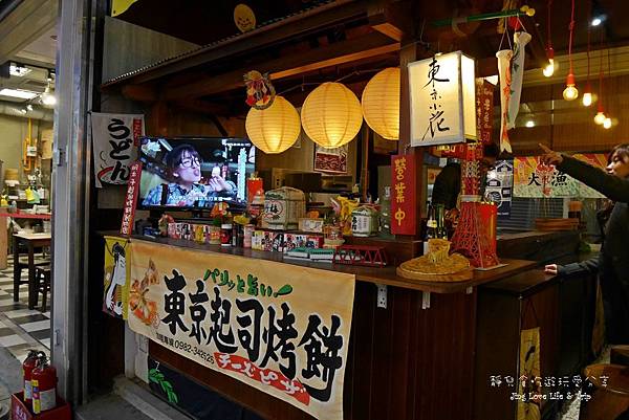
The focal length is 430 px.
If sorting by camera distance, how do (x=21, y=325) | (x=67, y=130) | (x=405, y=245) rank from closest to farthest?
(x=405, y=245) → (x=67, y=130) → (x=21, y=325)

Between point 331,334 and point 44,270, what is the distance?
581 cm

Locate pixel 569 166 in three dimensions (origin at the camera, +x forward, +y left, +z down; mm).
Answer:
(2564, -1533, -264)

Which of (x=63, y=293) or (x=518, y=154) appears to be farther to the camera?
(x=518, y=154)

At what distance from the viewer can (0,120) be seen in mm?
13852

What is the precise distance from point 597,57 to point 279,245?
8.09 meters

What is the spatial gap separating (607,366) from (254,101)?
2.99 meters

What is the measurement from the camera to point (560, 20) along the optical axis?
6379mm

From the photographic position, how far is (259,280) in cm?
254

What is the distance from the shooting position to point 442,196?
3051 millimetres

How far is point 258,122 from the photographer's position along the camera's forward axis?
429cm

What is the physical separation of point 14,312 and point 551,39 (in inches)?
381

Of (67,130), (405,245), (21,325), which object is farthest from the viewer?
(21,325)

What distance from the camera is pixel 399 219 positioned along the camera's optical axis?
2.38 metres

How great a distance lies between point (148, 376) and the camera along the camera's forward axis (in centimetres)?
397

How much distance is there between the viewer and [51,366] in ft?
13.1

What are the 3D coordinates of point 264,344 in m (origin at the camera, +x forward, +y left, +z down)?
(2.53, 0.30, 0.80)

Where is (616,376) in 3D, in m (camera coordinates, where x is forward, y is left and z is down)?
(2.46, -1.74, 0.96)

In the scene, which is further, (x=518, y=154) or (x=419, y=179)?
(x=518, y=154)

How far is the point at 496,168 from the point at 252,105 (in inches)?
251

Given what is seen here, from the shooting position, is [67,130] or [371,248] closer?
[371,248]

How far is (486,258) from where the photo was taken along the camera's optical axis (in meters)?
2.29

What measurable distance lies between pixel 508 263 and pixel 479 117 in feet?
3.25
